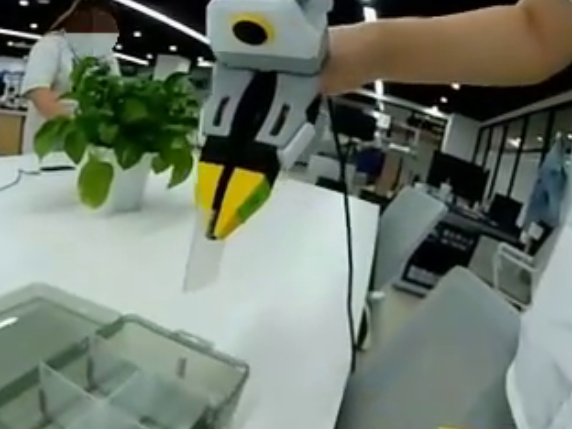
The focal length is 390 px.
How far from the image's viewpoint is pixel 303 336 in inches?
17.39

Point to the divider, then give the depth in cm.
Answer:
(198, 263), 25.1 cm

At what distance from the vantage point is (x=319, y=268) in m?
0.702

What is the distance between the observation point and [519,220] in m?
2.985

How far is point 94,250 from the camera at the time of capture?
1.704 feet

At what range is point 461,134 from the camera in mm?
5998

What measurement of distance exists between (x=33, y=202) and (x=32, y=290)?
44.8 cm

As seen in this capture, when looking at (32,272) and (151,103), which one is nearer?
(32,272)

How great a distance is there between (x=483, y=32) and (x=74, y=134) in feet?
2.189

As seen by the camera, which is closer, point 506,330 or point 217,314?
point 506,330

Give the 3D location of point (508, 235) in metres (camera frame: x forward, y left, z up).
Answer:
(2.609, -1.720, -0.093)

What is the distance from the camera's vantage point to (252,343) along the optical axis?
0.395m

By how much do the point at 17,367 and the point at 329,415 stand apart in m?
0.264

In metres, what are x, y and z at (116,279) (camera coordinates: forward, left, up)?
(0.452, 0.214, -0.080)

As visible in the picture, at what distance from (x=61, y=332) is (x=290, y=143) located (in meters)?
0.242

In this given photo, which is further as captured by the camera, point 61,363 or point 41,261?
point 41,261

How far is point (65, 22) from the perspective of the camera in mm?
1292

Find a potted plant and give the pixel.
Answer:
(127,134)

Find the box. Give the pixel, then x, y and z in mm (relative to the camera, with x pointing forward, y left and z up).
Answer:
(85,402), at (187, 117, -111)

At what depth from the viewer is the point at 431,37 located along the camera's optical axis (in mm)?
308
